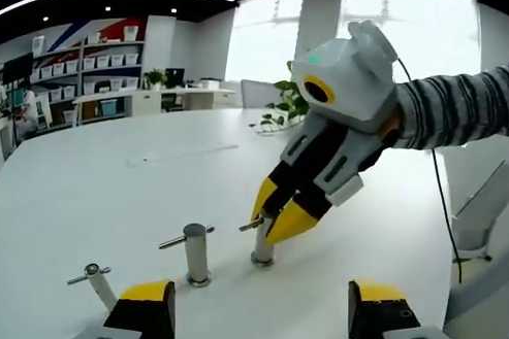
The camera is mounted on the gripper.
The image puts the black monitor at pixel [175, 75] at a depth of 318.8 cm.
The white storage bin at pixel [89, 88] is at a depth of 321.4 cm.
